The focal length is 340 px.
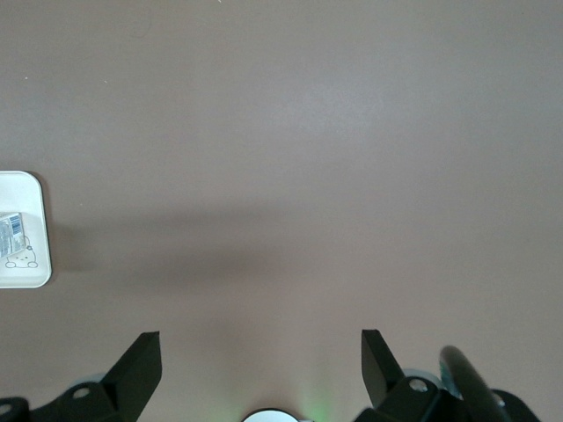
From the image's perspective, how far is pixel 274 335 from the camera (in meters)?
0.676

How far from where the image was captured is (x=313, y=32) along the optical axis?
575mm

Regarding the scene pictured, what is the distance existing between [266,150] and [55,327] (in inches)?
21.54

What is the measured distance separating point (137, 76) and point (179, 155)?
15.1 cm

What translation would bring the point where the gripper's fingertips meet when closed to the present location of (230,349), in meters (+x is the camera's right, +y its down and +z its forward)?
(-0.095, 0.216, 0.518)

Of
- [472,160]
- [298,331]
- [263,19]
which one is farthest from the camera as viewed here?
[298,331]

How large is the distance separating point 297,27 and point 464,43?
287 millimetres

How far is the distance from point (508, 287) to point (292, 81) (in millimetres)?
570

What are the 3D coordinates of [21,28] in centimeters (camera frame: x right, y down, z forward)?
(-44.4, -31.2, 57.4)

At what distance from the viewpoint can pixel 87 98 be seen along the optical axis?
1.948ft

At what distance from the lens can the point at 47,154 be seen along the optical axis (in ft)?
2.004

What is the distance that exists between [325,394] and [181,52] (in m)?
0.713

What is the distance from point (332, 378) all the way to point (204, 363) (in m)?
0.262

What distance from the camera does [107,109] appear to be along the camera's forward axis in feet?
1.960

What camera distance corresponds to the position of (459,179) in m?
0.621

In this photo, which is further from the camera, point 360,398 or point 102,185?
point 360,398

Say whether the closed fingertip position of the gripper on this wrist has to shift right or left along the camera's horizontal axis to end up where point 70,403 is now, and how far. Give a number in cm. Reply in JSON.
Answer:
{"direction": "left", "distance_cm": 5.1}

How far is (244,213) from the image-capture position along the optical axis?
2.070 ft

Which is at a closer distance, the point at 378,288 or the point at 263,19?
the point at 263,19

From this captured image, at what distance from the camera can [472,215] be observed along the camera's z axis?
633 mm

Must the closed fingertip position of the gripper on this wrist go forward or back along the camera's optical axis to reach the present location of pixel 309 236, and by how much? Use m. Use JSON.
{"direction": "forward", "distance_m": 0.476}

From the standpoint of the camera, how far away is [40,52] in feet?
1.904

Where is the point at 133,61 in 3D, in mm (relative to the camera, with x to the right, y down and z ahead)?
(-260, -260, 583)

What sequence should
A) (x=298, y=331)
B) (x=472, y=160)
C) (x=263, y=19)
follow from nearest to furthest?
1. (x=263, y=19)
2. (x=472, y=160)
3. (x=298, y=331)

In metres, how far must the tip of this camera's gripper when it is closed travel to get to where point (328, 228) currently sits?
0.483

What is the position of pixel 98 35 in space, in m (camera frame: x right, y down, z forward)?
(-0.317, -0.302, 0.576)

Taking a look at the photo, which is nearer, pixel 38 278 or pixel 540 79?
pixel 540 79
